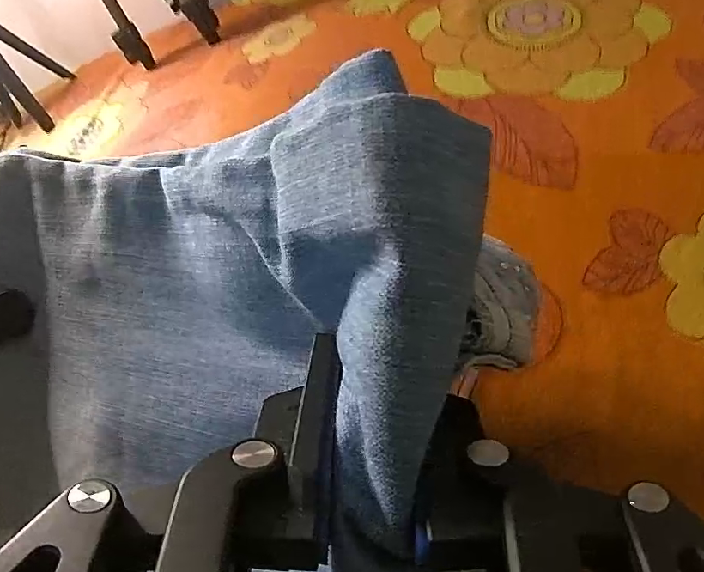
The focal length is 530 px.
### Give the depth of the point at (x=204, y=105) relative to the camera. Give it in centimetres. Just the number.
38.4

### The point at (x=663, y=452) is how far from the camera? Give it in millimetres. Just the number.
155

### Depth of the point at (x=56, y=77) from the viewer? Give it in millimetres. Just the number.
599

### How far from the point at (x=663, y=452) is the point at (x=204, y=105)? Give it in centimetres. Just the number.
37.5

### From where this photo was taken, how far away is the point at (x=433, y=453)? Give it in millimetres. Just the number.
86

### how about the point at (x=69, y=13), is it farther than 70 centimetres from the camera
No

